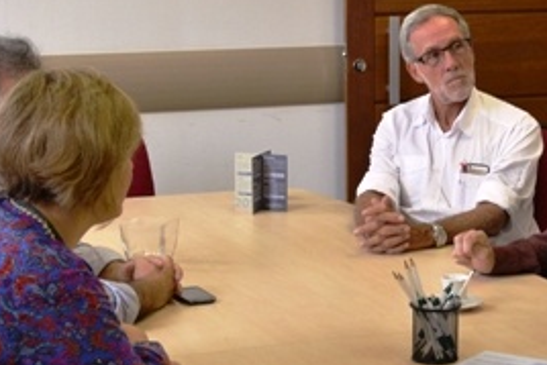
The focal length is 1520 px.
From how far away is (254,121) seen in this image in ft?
20.0

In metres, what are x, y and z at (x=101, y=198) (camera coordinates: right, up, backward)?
(-0.27, -0.03, -2.45)

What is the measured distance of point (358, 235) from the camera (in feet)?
12.2

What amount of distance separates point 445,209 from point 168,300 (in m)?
1.21

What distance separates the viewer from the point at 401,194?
14.2 feet

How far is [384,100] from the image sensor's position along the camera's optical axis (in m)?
6.00

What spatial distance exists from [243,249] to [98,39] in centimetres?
229

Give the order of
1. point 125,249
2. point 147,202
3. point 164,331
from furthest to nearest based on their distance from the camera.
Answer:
point 147,202
point 125,249
point 164,331

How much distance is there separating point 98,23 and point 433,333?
3.40 metres

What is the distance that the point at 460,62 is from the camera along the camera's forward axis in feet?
14.0

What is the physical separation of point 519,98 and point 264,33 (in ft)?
3.51

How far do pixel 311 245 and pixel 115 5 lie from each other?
2345 mm

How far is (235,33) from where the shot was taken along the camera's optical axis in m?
6.01

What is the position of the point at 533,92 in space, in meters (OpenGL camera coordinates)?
(1.06, 0.37, -6.16)

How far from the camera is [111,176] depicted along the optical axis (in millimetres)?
2454

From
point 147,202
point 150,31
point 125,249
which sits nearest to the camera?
point 125,249

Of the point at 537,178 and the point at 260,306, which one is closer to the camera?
the point at 260,306

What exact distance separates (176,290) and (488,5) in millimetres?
3094

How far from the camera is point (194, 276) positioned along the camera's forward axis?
11.5 feet

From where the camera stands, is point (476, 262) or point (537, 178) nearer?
point (476, 262)

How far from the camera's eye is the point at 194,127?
19.8 ft

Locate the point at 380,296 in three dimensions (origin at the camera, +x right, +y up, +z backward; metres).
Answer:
(0.23, -0.24, -3.24)

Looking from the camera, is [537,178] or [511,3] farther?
[511,3]
